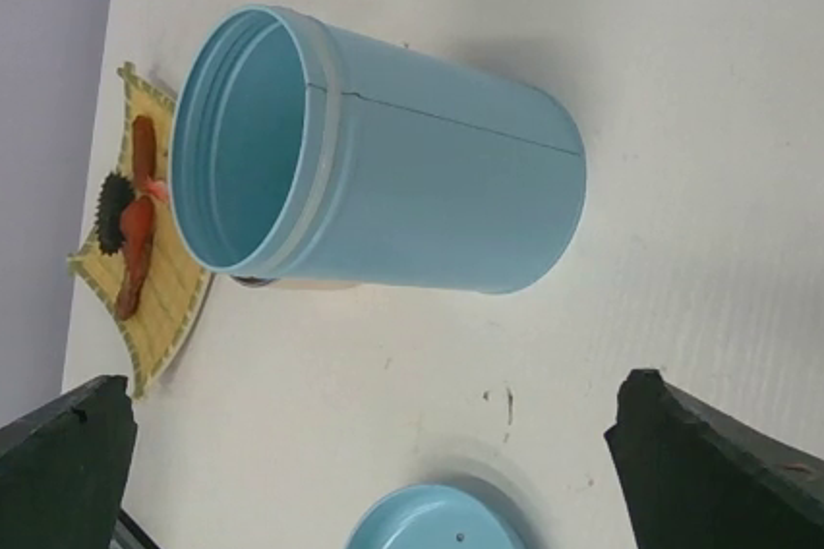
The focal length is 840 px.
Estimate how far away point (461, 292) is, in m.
0.439
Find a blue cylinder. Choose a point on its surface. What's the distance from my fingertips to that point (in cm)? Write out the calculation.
Where the fingertips would meet: at (370, 396), depth: about 14.9 cm
Blue cylinder: at (374, 163), depth: about 30.5 cm
Ahead = object depth - fingertip depth = 30.5 - 14.9 = 15.6 cm
Right of the fingertips: about 0.0 cm
Down from the fingertips: about -6.6 cm
Total distance = sqrt(ahead^2 + right^2 + down^2) = sqrt(15.6^2 + 0.0^2 + (-6.6)^2) = 16.9 cm
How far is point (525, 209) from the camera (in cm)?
36.2
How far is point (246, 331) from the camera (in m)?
0.604
